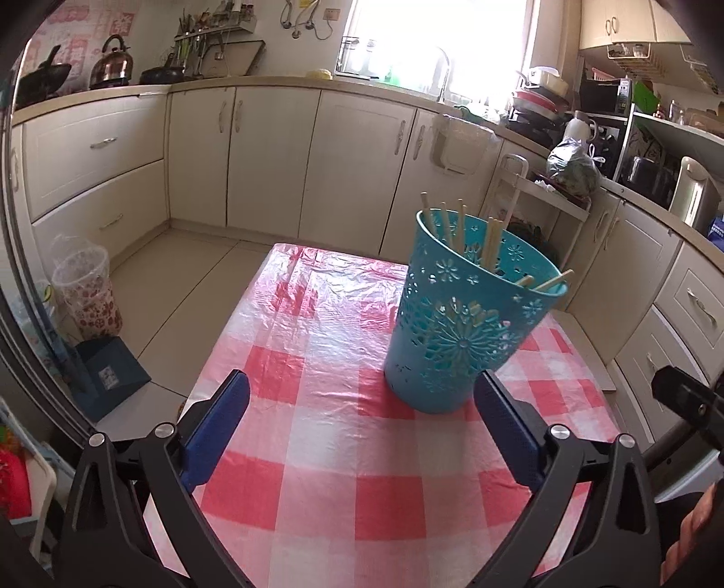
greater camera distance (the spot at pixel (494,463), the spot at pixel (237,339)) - the spot at pixel (237,339)
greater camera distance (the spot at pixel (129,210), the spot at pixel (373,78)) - the spot at pixel (373,78)
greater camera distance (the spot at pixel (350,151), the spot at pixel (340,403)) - the spot at pixel (350,151)
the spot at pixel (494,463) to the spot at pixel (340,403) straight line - 160 mm
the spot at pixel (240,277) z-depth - 1062 mm
